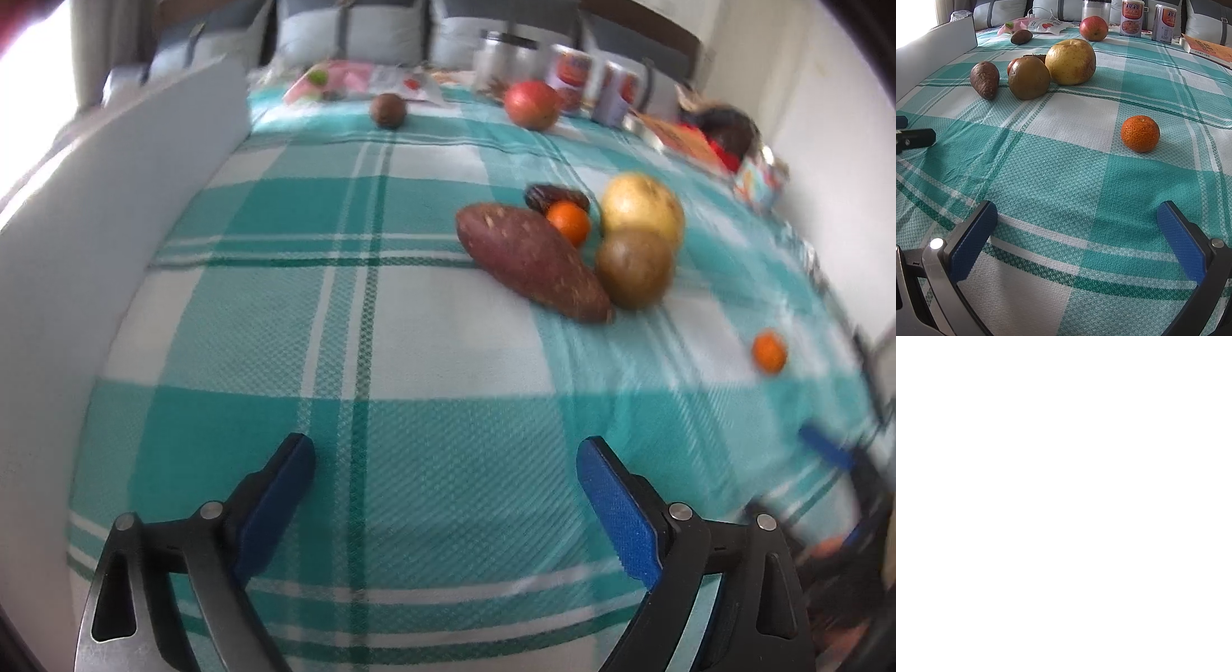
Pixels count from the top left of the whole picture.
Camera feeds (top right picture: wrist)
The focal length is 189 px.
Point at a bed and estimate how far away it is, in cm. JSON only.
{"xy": [1073, 183], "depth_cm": 12.4}
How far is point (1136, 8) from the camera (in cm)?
39.1
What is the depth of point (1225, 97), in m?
0.228
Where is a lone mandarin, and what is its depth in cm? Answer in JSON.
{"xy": [1140, 134], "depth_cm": 13.3}
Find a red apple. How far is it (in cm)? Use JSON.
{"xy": [1093, 28], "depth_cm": 36.4}
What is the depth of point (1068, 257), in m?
0.089
